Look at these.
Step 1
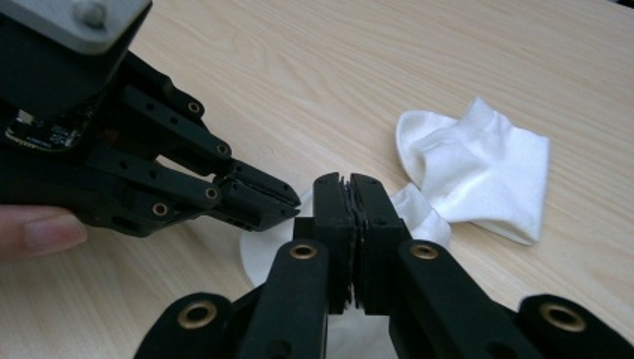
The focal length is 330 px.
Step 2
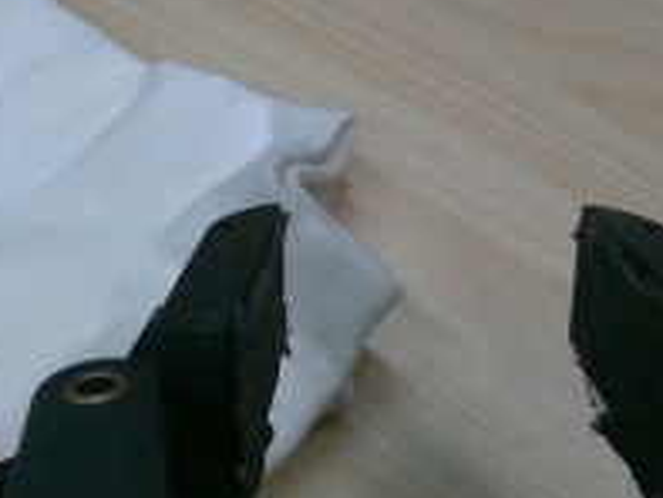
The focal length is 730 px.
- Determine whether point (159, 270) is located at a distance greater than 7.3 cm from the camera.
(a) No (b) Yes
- b
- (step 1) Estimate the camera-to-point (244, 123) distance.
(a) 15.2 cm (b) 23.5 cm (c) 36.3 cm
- b
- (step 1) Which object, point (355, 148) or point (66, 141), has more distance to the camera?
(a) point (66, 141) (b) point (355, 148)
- b
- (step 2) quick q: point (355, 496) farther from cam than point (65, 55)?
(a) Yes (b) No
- b
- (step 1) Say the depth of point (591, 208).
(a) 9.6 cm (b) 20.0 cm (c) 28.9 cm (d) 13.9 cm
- b
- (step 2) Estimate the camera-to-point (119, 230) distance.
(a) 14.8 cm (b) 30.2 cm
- a
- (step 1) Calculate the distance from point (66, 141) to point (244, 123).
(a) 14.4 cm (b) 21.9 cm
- a
